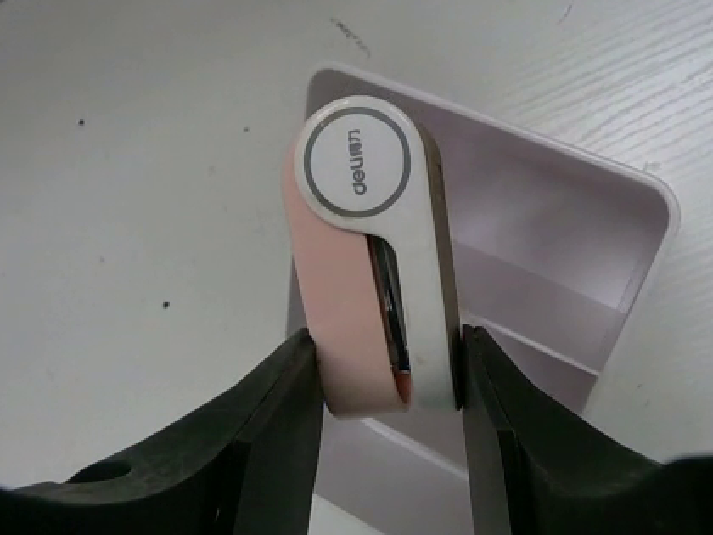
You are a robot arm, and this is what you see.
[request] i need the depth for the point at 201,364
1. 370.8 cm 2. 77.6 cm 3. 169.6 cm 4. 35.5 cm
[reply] 4.
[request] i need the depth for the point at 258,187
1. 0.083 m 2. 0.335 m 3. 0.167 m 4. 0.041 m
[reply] 2.
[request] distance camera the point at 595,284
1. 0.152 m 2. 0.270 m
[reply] 2.
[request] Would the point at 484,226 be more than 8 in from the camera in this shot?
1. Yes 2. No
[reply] 1.
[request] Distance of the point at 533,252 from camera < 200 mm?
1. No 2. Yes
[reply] 1.
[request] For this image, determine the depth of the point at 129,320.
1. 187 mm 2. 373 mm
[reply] 2.
